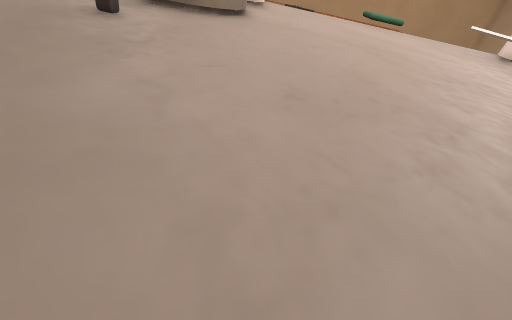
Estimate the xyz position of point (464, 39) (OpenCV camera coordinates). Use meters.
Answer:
(2.705, -1.563, 3.164)

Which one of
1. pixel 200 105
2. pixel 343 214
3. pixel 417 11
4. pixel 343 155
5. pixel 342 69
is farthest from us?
pixel 417 11

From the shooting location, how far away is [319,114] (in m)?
0.227

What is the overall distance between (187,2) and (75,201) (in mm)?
623

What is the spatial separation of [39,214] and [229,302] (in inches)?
3.23

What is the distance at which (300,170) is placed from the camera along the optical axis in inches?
5.96

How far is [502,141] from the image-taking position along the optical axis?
0.851 ft

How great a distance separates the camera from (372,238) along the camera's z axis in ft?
0.387

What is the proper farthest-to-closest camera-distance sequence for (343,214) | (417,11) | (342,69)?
(417,11)
(342,69)
(343,214)

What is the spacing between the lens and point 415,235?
0.125 m

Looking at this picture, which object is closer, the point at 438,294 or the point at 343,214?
the point at 438,294

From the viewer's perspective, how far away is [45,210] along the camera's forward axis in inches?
3.86

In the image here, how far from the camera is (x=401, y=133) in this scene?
0.744 ft

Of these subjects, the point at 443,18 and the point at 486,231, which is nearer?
the point at 486,231

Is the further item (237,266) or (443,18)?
(443,18)

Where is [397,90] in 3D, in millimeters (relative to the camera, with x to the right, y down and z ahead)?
(202, -99, 347)

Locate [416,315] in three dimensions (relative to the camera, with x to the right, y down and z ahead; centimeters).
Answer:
(6.0, 5.8, 9.2)

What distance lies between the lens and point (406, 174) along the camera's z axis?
171 mm

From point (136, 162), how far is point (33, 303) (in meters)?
0.071

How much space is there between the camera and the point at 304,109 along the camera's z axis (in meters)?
0.230

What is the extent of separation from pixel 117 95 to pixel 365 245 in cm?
19.3

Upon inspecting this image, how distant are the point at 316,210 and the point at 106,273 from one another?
0.094m

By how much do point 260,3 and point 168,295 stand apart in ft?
4.377
